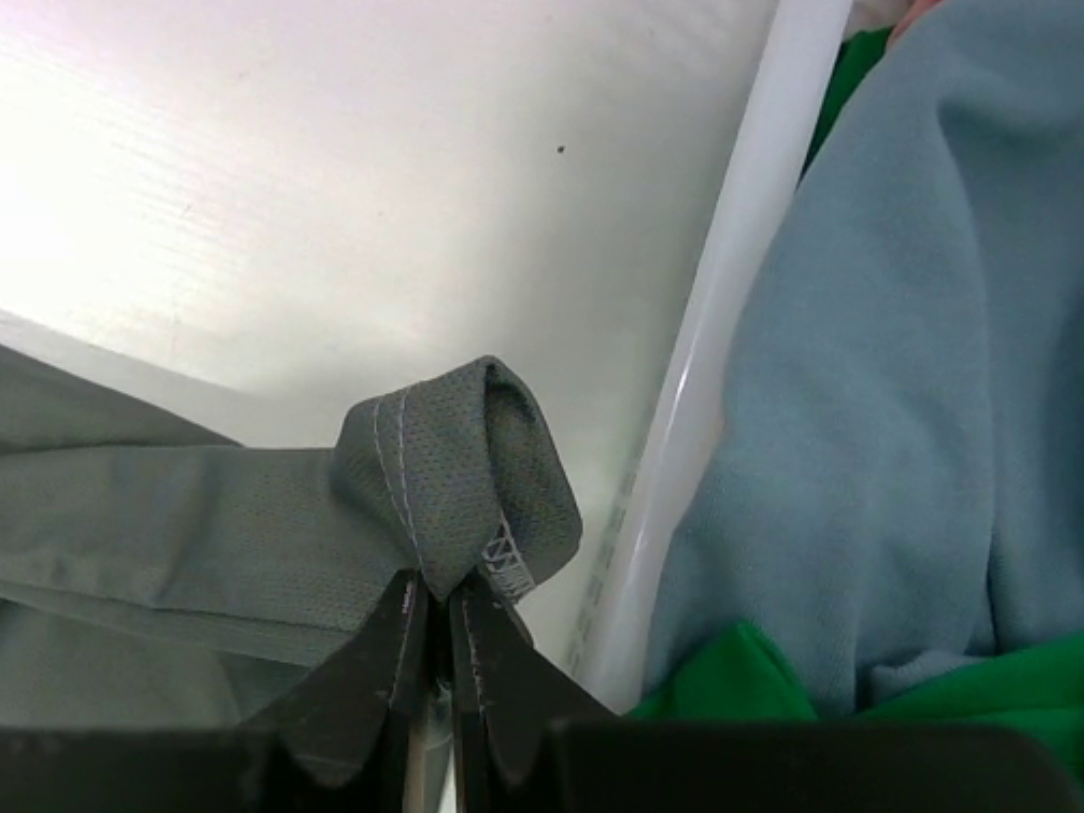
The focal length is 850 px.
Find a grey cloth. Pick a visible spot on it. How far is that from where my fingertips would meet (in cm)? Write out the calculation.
Where the fingertips would meet: at (438, 590), depth: about 14.9 cm
Grey cloth: at (910, 508), depth: about 14.2 cm
Ahead = object depth - fingertip depth = 14.2 - 14.9 = -0.7 cm
Right of the fingertips: about 8.0 cm
Down from the fingertips: about -1.5 cm
Straight-line distance = sqrt(ahead^2 + right^2 + down^2) = sqrt((-0.7)^2 + 8.0^2 + (-1.5)^2) = 8.2 cm
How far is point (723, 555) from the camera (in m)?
0.14
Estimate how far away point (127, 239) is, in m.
0.24
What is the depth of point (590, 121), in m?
0.26
